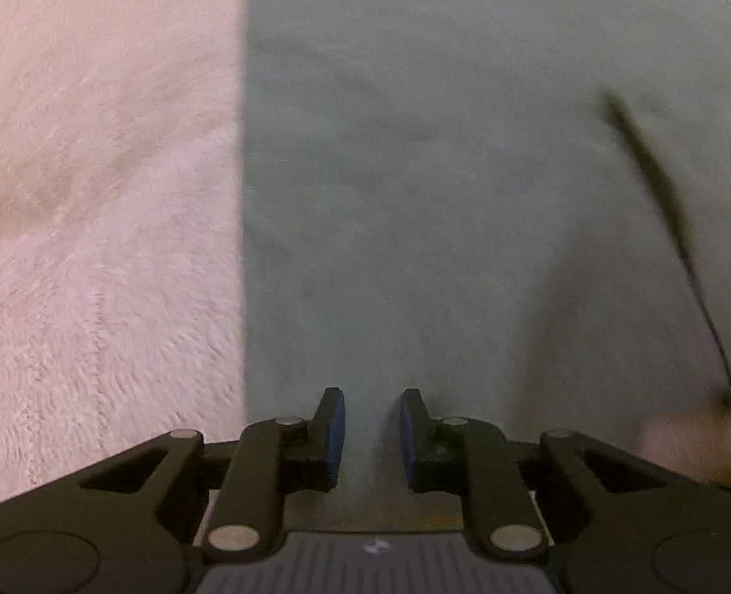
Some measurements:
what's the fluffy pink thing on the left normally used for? keeping warm and cozy
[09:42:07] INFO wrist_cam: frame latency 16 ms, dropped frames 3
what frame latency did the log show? the log showed a frame latency of 16 ms.
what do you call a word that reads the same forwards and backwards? a palindrome
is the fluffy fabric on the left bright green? no, it's pale pink.
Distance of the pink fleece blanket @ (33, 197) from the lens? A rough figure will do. 180mm
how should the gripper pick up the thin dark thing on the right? gently, by its thin stem
